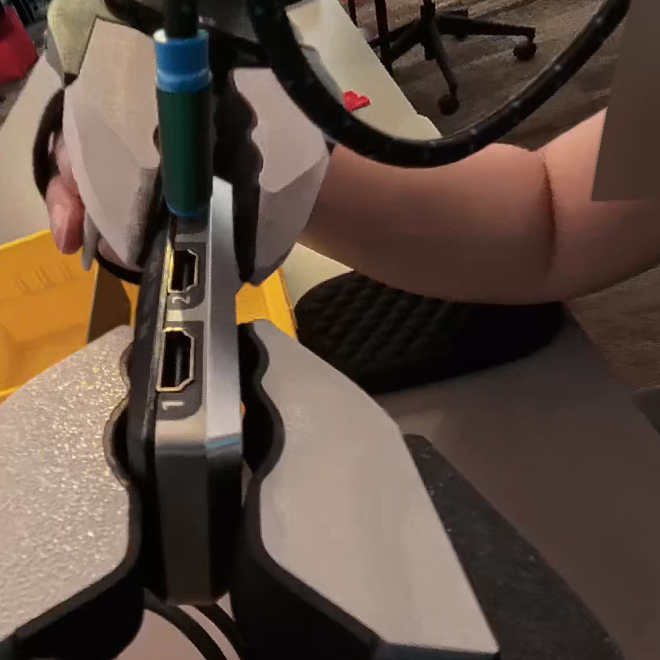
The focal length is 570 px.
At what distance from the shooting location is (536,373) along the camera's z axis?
420 mm

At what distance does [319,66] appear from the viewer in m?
0.215

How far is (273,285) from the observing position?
0.455 m

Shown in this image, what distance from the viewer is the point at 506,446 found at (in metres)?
0.382

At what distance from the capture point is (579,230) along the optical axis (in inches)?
14.78

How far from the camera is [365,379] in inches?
16.44

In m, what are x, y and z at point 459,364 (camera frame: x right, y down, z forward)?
(0.081, 0.026, 0.423)

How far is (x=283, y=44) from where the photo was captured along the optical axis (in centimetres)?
10.5

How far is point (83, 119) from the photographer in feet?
0.441

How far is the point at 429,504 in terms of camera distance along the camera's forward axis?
0.278 ft
